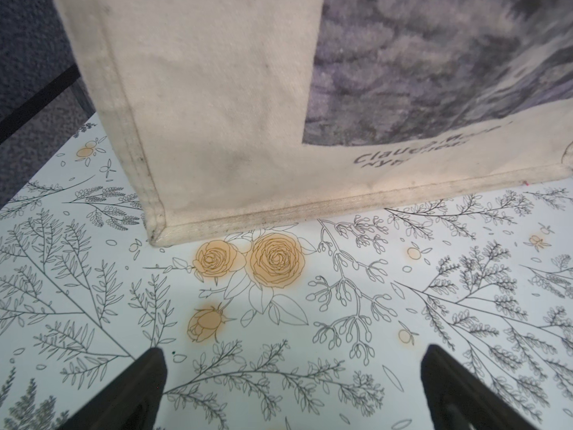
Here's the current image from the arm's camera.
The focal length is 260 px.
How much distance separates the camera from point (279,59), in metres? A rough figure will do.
0.10 m
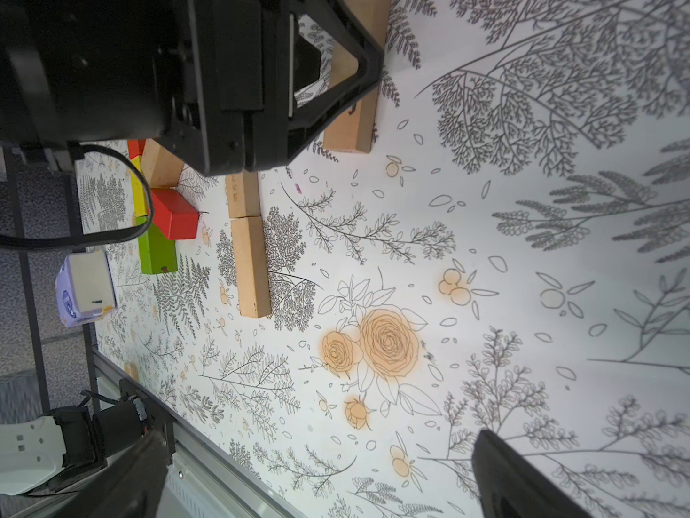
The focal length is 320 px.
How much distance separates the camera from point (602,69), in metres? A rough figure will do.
0.13 m
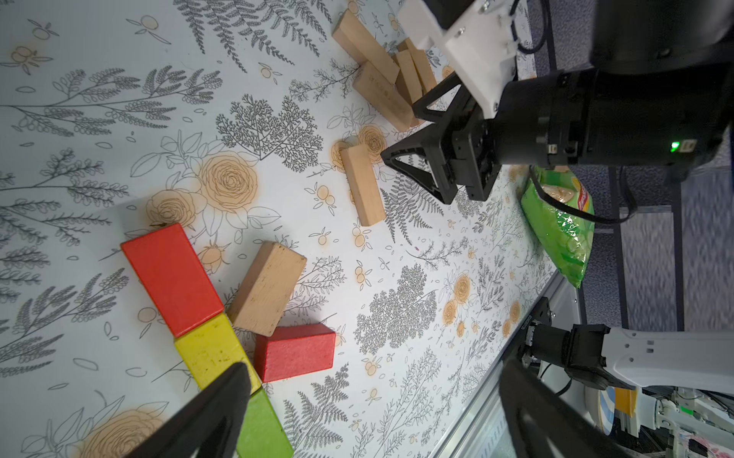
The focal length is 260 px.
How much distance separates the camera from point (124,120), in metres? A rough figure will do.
0.16 m
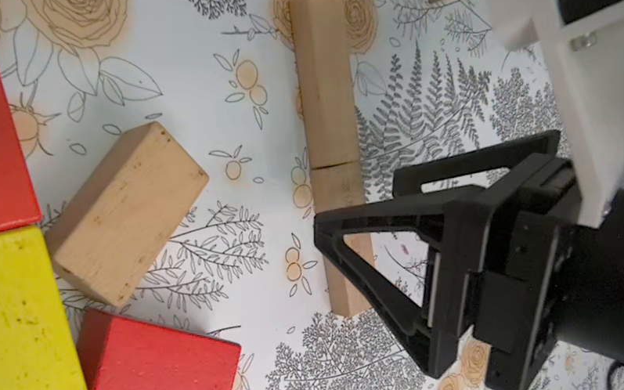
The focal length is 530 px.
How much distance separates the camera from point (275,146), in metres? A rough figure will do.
0.27 m
